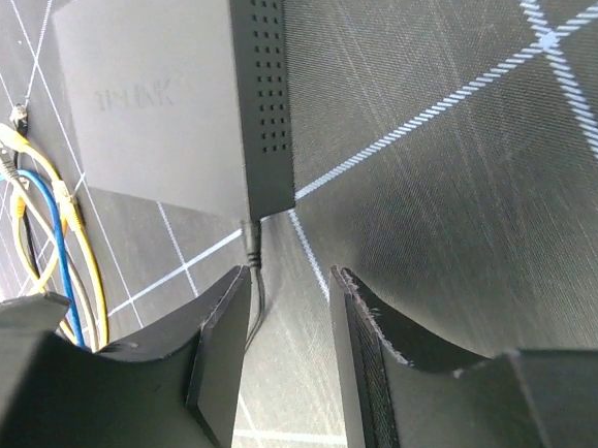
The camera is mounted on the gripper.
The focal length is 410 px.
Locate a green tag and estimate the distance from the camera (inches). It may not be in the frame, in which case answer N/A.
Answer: N/A
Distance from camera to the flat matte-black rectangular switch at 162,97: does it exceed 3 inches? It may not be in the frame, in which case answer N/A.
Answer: yes
